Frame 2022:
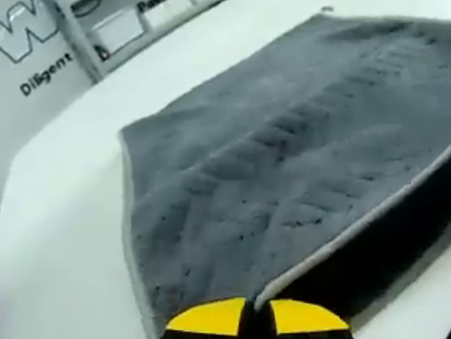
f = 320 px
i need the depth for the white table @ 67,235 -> About 312 millimetres
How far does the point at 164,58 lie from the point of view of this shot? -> About 790 millimetres
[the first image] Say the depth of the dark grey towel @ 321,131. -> About 220 millimetres
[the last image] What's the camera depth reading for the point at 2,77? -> About 2054 millimetres
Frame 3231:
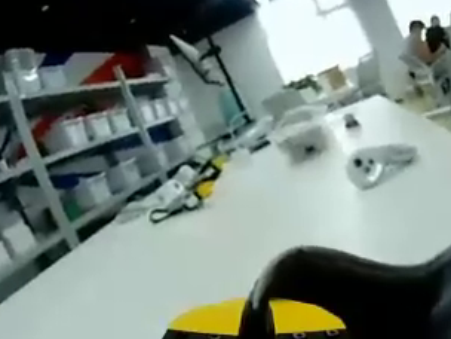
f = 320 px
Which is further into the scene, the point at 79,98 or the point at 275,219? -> The point at 79,98
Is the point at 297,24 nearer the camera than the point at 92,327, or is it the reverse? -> The point at 92,327
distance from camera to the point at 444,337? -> About 115 millimetres
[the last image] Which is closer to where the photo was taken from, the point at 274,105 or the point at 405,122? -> The point at 405,122
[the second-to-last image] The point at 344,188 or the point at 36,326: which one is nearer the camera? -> The point at 344,188
